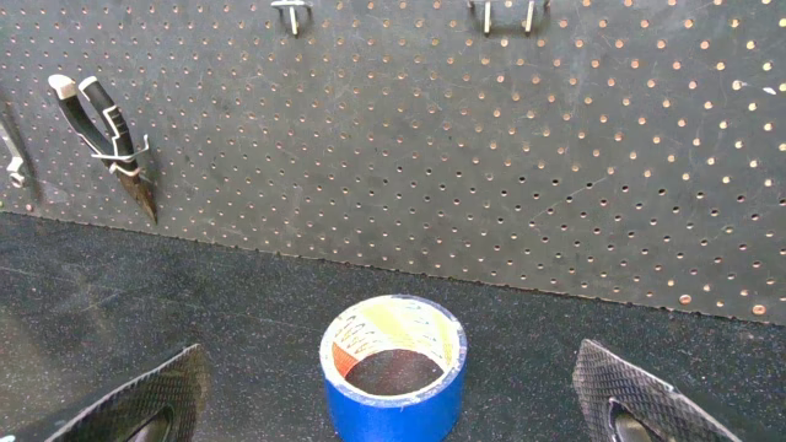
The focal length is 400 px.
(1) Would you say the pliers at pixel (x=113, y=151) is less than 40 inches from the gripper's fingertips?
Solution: Yes
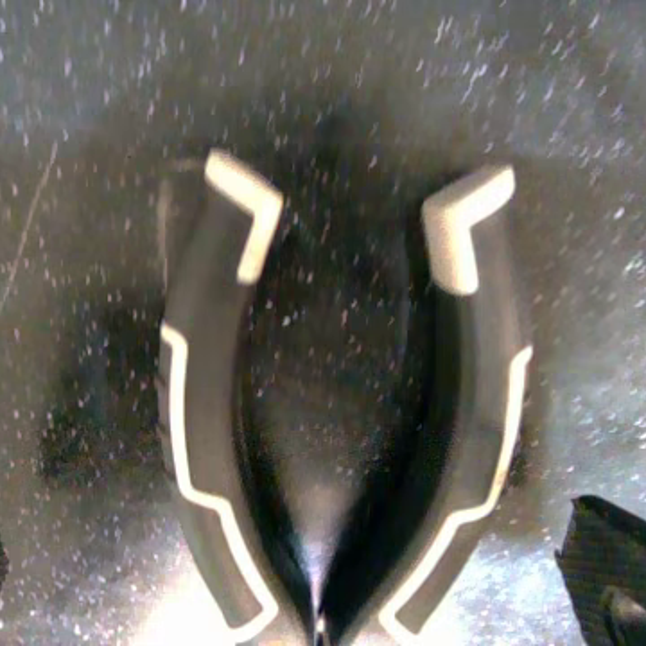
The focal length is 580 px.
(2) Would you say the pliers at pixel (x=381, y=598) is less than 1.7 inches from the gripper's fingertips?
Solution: Yes
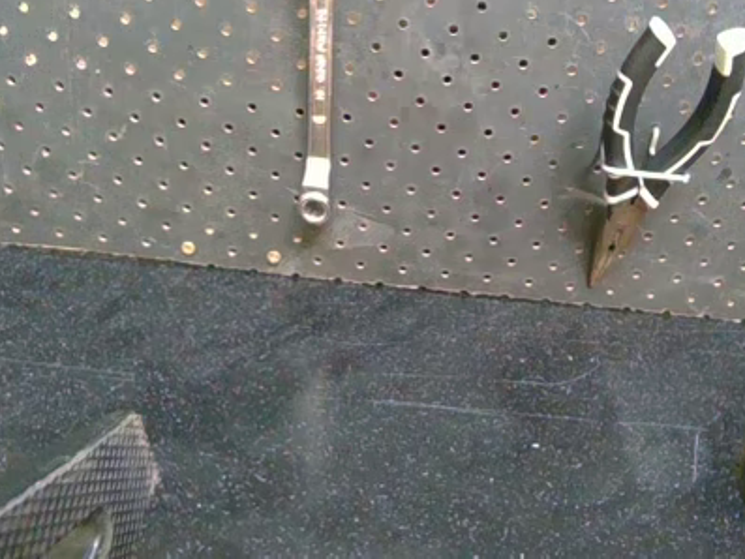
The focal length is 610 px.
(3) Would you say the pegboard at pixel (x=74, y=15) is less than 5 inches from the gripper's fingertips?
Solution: No
